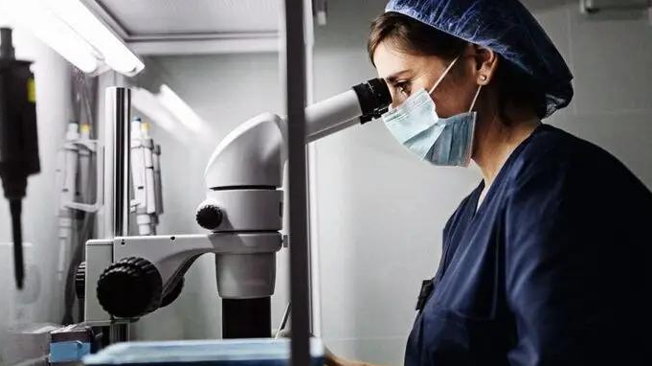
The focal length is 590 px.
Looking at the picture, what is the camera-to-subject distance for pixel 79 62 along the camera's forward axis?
1.44m

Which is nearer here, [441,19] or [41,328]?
[441,19]

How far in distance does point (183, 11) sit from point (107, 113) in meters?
0.44

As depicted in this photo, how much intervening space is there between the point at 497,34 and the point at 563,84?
0.18 meters

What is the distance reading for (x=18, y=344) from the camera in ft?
3.77

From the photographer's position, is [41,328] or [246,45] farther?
[246,45]

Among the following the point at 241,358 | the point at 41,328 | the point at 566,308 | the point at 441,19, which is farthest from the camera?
the point at 41,328

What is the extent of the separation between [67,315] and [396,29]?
0.96 meters

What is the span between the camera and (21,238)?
3.82 ft

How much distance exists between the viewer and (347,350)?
176cm

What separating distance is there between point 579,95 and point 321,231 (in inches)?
35.1

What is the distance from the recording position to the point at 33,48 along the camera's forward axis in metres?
1.25

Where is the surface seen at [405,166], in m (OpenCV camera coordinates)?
(0.24, -0.05, 1.80)

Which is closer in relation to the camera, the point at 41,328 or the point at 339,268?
the point at 41,328

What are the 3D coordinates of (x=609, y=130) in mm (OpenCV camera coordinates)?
(867, -160, 1788)

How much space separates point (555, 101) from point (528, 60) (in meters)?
0.17

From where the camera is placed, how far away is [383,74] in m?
1.11

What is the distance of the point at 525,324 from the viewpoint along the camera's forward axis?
783 mm

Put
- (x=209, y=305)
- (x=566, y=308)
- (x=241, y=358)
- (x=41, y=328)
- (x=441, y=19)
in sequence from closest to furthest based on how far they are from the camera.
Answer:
(x=241, y=358) → (x=566, y=308) → (x=441, y=19) → (x=41, y=328) → (x=209, y=305)

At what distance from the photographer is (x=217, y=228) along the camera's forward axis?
84 cm

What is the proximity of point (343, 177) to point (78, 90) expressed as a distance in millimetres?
767

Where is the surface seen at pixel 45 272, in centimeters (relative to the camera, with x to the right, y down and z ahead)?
(-62, 20, 131)

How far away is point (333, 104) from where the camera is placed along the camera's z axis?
968 mm
